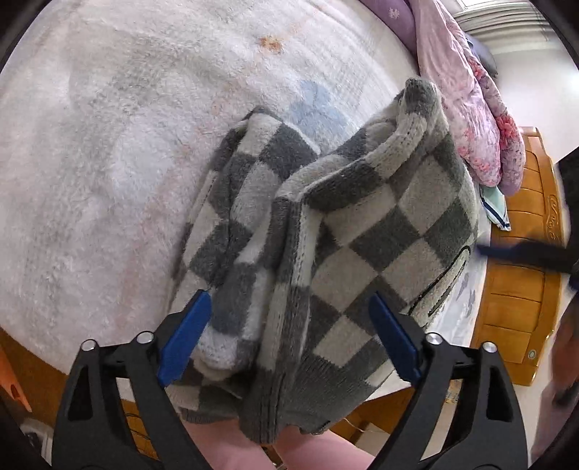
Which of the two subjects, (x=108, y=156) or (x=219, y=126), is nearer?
(x=108, y=156)

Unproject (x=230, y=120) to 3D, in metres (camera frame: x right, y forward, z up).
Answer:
(-0.062, 0.206, 0.121)

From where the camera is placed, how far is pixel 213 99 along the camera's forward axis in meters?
0.20

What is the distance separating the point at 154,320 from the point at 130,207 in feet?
0.36

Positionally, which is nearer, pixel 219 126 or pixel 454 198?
pixel 454 198

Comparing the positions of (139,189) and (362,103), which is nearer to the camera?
(139,189)

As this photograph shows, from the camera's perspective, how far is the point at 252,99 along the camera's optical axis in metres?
0.22

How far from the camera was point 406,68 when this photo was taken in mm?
424

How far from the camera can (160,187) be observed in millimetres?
177

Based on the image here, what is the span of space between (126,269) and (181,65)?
22.4cm

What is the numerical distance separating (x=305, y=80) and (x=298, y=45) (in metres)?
0.08

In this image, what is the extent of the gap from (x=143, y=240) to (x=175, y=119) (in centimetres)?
12.1

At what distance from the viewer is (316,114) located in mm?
268

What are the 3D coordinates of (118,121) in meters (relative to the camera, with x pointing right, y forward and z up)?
(-0.166, 0.146, 0.111)

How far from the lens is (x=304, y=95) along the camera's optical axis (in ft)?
0.85

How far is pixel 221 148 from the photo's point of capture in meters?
0.20

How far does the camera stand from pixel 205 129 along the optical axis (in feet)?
0.63

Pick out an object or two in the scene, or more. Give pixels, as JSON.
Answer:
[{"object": "white blanket", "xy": [109, 163]}, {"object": "checkered sweater", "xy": [362, 231]}]
